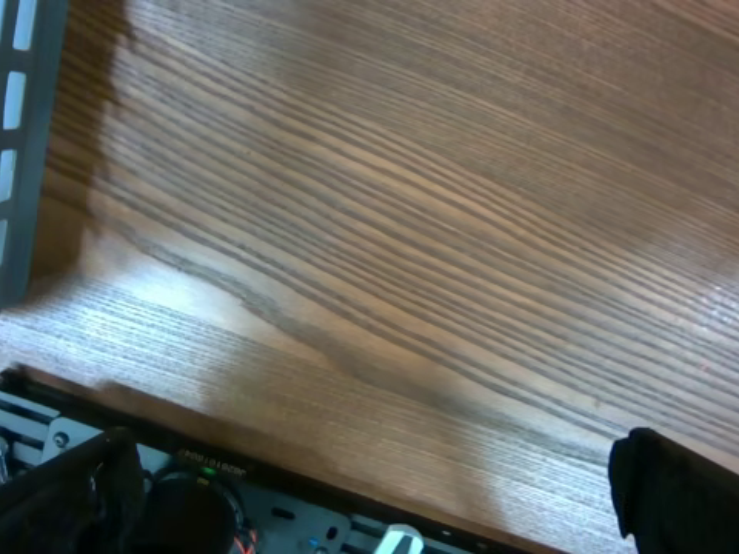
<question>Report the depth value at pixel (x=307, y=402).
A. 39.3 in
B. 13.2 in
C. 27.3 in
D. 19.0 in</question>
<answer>B</answer>
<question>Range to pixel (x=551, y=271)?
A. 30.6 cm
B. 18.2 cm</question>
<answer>A</answer>
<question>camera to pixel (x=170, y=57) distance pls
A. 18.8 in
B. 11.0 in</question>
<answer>B</answer>
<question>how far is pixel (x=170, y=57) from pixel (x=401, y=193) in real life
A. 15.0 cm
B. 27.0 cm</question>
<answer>A</answer>
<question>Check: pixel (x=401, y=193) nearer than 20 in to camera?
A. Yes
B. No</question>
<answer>A</answer>
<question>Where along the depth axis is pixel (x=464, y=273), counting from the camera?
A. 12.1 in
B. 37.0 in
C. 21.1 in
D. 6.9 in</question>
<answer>A</answer>
